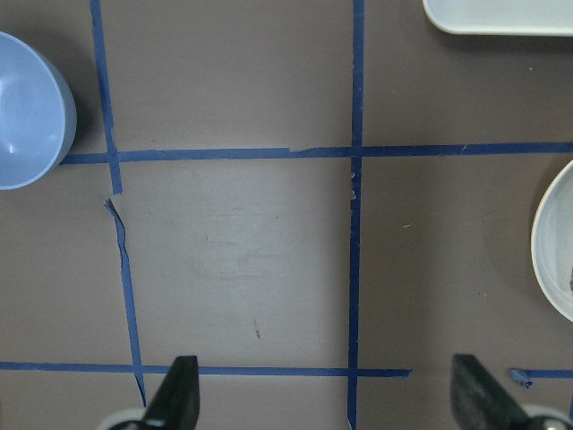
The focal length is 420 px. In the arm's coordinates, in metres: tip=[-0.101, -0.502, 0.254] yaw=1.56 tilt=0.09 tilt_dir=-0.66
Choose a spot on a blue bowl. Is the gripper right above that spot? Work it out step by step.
Blue bowl: at (37, 100)
Going straight down, the gripper lands at: (317, 225)
Offset right in the picture ≈ -0.265 m
Offset up in the picture ≈ 0.128 m
Picture right, in the arm's axes = (cos(yaw), sin(yaw)) = (cos(1.56), sin(1.56)) = (0.011, 1.000)
Picture up, in the arm's axes = (-sin(yaw), cos(yaw)) = (-1.000, 0.011)
Move = offset right × picture right + offset up × picture up = -0.265 × (0.011, 1.000) + 0.128 × (-1.000, 0.011) = (-0.131, -0.264) m
Target = tip + move = (-0.101, -0.502) + (-0.131, -0.264) = (-0.232, -0.766) m
Distance to move = √((-0.131)² + (-0.264)²) = 0.295 m
Lined up (within 0.02 m)? 0.295 ≥ 0.02, so no
